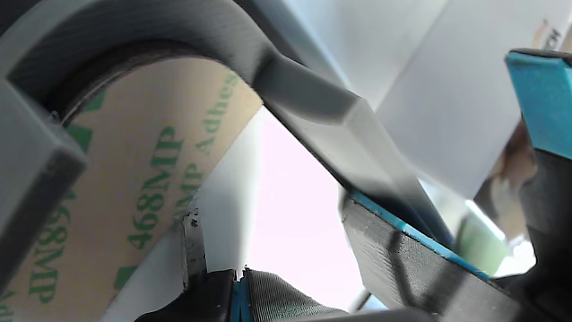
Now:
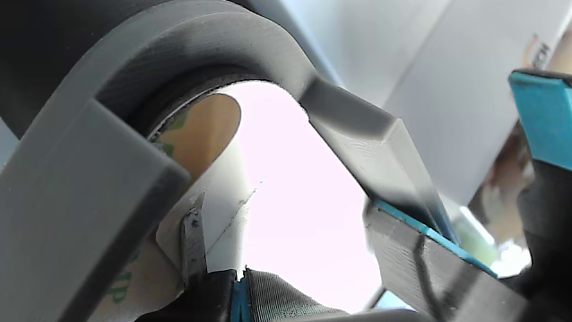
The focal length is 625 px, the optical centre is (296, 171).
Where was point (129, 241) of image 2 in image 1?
[21, 234]
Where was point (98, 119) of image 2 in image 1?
[5, 100]
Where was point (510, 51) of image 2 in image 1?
[519, 37]
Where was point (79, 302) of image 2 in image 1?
out of view
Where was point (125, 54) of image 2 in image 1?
[41, 29]
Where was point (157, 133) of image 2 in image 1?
[72, 115]
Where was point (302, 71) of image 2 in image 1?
[255, 47]
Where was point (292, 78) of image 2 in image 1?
[243, 55]
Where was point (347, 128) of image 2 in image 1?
[304, 110]
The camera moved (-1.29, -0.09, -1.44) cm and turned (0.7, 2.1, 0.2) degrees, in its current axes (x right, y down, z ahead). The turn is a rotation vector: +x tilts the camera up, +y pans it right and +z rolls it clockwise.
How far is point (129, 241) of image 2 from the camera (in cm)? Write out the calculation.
Same point in image 1: (21, 234)
Lens distortion: too large to triangulate
Estimated depth ~ 8.0 cm
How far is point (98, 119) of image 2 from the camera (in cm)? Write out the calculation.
Same point in image 1: (5, 100)
Lens distortion: too large to triangulate
Estimated depth ~ 8.8 cm
